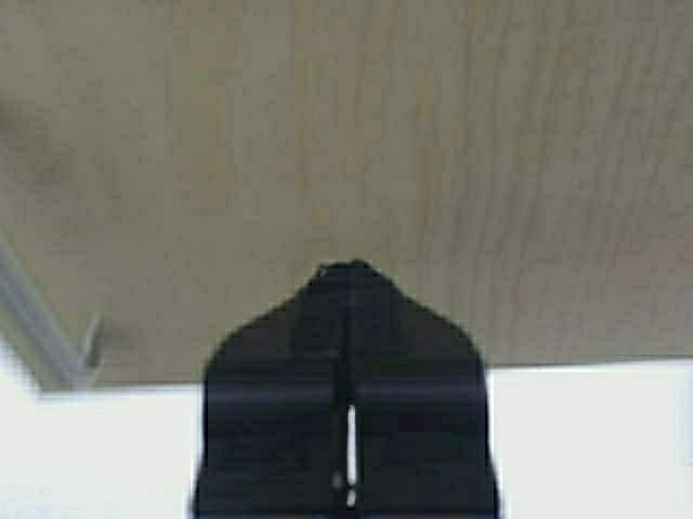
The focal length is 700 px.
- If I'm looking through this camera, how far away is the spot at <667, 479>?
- From where the picture was taken, the spot at <667, 479> is about 22.2 inches away.
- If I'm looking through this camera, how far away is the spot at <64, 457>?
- From where the picture was taken, the spot at <64, 457> is about 22.5 inches away.
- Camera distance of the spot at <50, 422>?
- The estimated depth of the spot at <50, 422> from the camera is 23.3 inches.
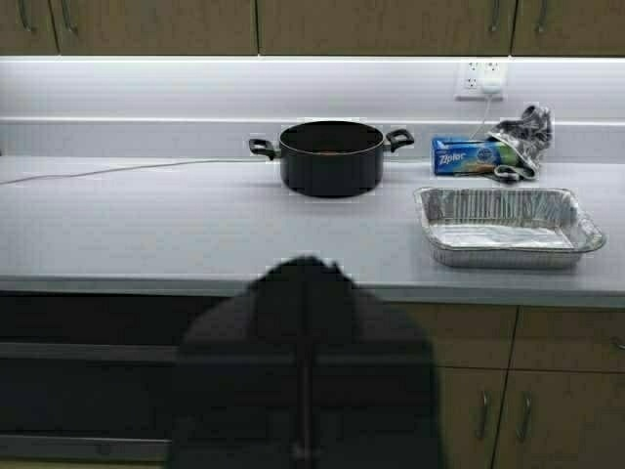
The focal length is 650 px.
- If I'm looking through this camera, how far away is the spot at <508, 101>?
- From where the picture was taken, the spot at <508, 101> is about 57.1 inches away.
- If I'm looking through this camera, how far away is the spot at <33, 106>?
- From where the picture was taken, the spot at <33, 106> is about 60.5 inches away.
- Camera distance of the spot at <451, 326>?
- The estimated depth of the spot at <451, 326> from the camera is 42.7 inches.
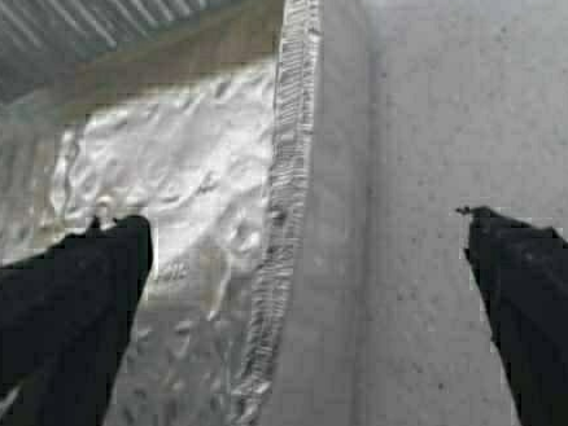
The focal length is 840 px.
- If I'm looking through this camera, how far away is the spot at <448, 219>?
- From where the picture was taken, the spot at <448, 219> is about 7.8 inches away.
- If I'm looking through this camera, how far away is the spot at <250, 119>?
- From where the picture was taken, the spot at <250, 119> is about 10.2 inches away.
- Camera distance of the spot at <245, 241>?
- The estimated depth of the spot at <245, 241> from the camera is 9.6 inches.
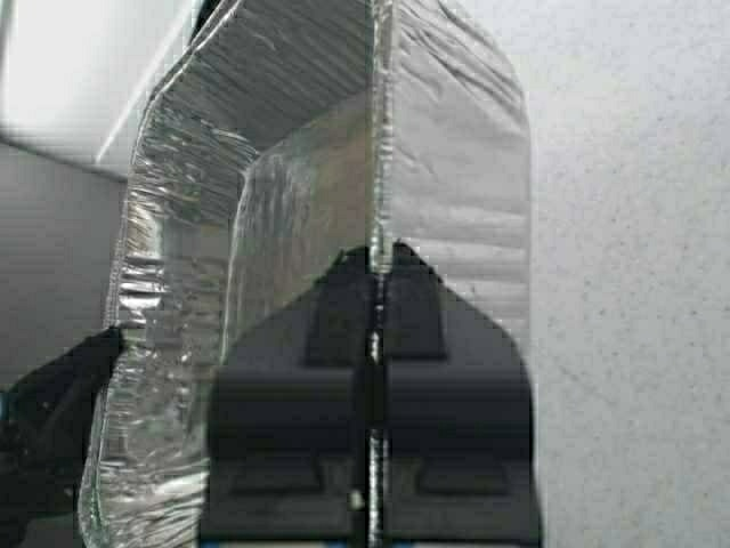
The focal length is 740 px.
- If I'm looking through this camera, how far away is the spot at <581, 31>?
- From where the picture was taken, the spot at <581, 31> is about 12.0 inches away.
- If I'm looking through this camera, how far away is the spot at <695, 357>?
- From where the picture was taken, the spot at <695, 357> is about 8.6 inches away.
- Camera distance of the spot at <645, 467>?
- The estimated depth of the spot at <645, 467> from the camera is 8.8 inches.
